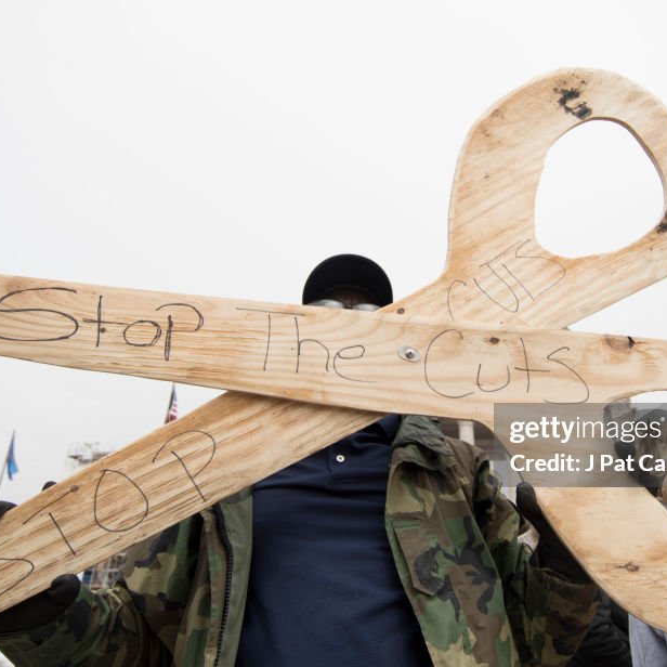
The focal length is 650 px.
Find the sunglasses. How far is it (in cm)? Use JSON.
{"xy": [342, 304], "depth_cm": 121.3}
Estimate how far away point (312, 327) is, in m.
0.808
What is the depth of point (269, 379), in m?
0.781
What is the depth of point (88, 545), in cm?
74.2
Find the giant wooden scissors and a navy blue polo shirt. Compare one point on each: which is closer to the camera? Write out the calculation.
Giant wooden scissors: pixel (406, 373), depth ≈ 80.4 cm
Navy blue polo shirt: pixel (329, 563), depth ≈ 93.6 cm
Compare the depths: 80.4 < 93.6
Answer: giant wooden scissors
